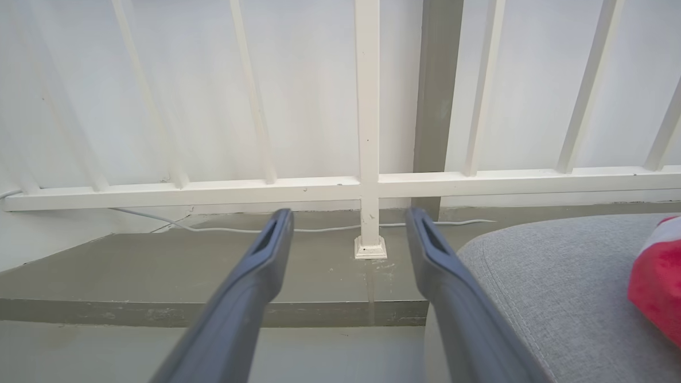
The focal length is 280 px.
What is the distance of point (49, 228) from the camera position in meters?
0.708

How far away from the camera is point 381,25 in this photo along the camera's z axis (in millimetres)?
680

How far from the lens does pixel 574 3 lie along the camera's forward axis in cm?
58.0

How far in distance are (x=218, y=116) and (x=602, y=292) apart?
32.81 inches

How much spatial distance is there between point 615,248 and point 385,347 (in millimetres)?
416

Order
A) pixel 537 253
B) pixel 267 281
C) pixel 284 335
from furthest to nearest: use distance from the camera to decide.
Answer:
1. pixel 284 335
2. pixel 537 253
3. pixel 267 281

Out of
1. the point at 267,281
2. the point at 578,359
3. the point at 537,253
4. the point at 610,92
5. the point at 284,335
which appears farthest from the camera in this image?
the point at 610,92

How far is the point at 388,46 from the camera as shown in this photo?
2.294 feet

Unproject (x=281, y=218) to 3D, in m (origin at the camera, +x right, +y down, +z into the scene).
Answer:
(-0.022, 0.010, 0.102)

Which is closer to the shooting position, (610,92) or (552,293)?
(552,293)

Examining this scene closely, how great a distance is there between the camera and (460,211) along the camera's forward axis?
2.655ft

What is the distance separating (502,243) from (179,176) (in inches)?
23.71

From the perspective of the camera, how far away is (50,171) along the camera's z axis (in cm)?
66.5

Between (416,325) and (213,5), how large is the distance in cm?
84.7

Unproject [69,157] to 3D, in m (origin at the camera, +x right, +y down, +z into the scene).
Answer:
(-0.700, -0.088, 0.691)

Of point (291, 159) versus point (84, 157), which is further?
point (291, 159)

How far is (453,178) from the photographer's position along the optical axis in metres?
0.573

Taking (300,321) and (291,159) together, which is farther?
(291,159)

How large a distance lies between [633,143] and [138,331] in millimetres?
1321

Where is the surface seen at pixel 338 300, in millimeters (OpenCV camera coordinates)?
(-3, 215, 547)

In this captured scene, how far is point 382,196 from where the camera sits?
0.590 metres

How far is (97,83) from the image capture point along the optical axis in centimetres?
69.7

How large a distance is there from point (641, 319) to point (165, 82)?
948 mm
